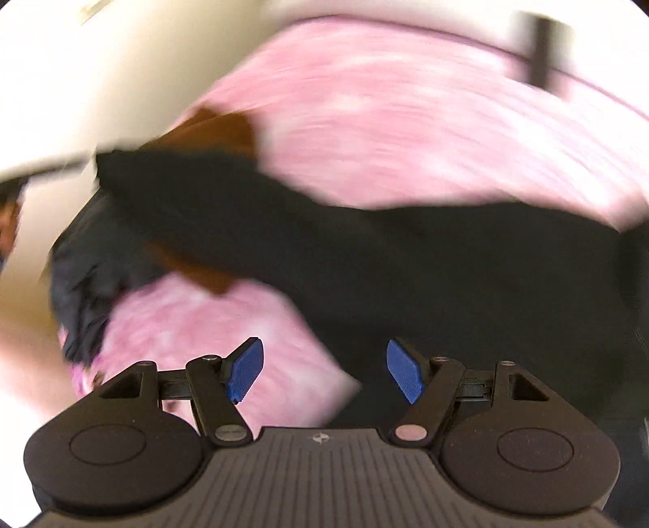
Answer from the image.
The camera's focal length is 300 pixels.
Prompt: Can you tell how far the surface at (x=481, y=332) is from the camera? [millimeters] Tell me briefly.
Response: From where the picture was taken, the surface at (x=481, y=332) is about 211 millimeters away.

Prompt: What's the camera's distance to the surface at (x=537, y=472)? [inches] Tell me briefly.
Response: The surface at (x=537, y=472) appears at a camera distance of 1.4 inches.

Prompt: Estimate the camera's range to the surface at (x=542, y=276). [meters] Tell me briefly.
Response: From the viewpoint of this photo, the surface at (x=542, y=276) is 0.205 meters away.

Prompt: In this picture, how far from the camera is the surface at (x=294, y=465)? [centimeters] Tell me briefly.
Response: The z-distance from the camera to the surface at (x=294, y=465) is 4.7 centimeters.

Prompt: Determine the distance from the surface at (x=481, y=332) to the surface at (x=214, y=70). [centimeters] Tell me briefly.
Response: Between the surface at (x=481, y=332) and the surface at (x=214, y=70), the distance is 164.0 centimeters.

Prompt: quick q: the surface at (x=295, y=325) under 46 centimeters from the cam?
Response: Yes.

